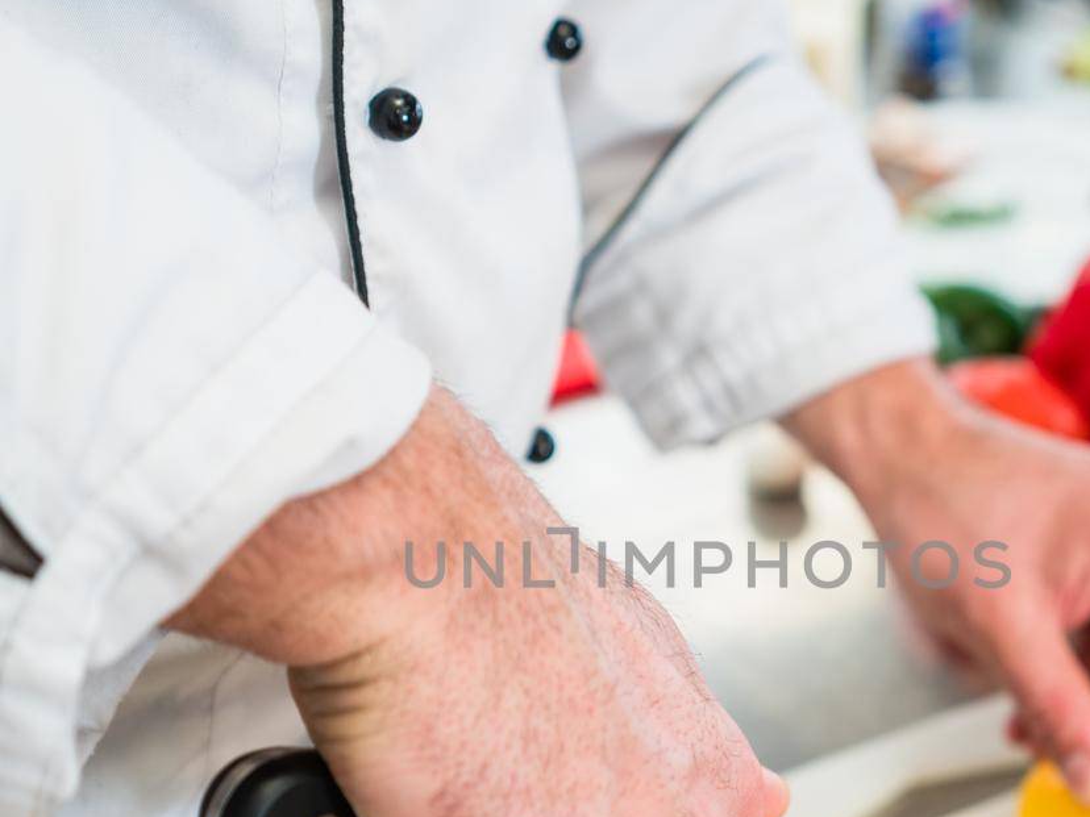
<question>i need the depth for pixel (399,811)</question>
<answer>around 67.1 centimeters</answer>
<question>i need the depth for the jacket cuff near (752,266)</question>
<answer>around 96.1 centimeters</answer>
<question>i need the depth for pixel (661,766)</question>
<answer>around 69.1 centimeters</answer>
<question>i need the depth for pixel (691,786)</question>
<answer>around 69.7 centimeters</answer>
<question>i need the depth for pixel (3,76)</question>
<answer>around 64.1 centimeters</answer>
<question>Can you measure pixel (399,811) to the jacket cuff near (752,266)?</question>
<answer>around 34.7 centimeters</answer>
